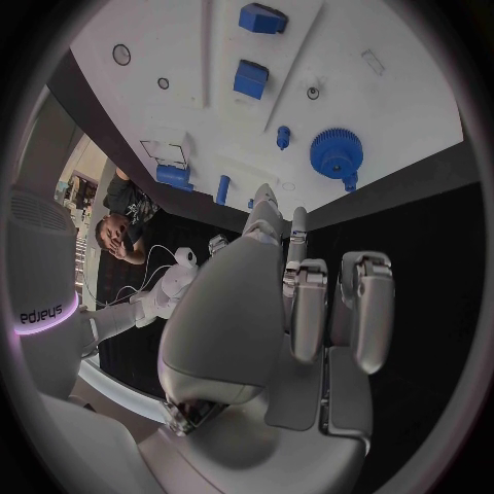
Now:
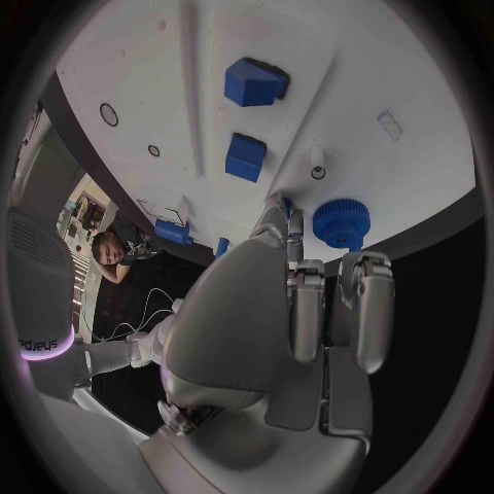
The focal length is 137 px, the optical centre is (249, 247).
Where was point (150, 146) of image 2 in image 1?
[160, 79]
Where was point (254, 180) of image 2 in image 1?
[258, 98]
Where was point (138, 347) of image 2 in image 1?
[142, 306]
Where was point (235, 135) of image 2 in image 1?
[242, 61]
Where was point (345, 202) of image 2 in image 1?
[339, 131]
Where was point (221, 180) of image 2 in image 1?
[226, 109]
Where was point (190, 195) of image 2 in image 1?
[194, 130]
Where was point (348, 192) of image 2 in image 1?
[341, 122]
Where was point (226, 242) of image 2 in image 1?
[227, 180]
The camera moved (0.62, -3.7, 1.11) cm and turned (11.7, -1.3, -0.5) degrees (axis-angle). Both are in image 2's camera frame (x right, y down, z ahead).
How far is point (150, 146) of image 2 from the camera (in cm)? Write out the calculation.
Match in image 1: (160, 79)
Lens distortion: too large to triangulate
Depth by eye ~ 8.8 cm
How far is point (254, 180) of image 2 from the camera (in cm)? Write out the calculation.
Match in image 1: (258, 98)
Lens distortion: too large to triangulate
Depth by eye ~ 8.2 cm
